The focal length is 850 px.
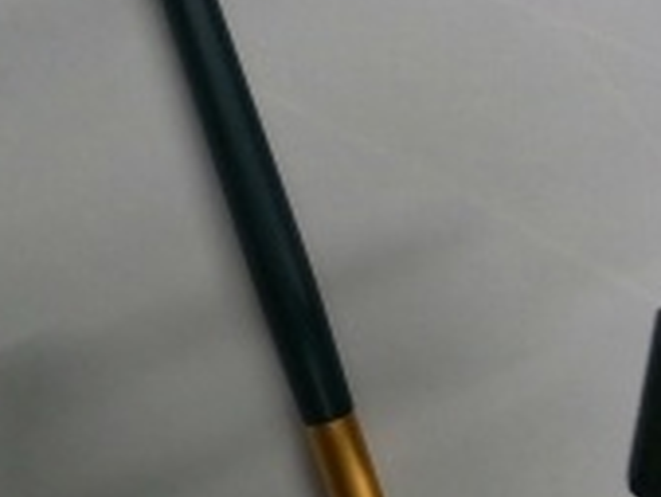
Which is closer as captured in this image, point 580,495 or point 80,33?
point 80,33

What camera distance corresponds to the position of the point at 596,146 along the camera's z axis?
0.133 m

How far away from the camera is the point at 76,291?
0.109 metres

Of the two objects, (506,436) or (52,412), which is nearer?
(52,412)

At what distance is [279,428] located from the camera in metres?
0.118

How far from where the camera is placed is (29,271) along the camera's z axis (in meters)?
0.107

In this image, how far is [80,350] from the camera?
0.357 ft

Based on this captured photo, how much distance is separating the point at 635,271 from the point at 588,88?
29 millimetres

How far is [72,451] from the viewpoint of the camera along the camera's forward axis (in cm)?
10.8

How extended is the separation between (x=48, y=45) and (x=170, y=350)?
0.043 metres

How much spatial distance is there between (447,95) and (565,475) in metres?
0.060

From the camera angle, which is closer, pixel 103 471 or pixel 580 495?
pixel 103 471

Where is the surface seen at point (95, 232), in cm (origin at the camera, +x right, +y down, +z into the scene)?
(-3.1, -0.2, 10.9)

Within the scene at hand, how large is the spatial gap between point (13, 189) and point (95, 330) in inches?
0.83

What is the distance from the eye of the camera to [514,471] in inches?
5.11

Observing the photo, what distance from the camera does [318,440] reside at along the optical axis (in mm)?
118

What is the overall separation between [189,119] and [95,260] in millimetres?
23

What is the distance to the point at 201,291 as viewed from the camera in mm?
114

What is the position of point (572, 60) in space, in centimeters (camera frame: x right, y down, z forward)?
(3.5, -2.7, 13.1)

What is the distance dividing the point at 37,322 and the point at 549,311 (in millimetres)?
74

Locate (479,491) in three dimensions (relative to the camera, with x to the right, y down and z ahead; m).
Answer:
(0.022, 0.036, 0.128)
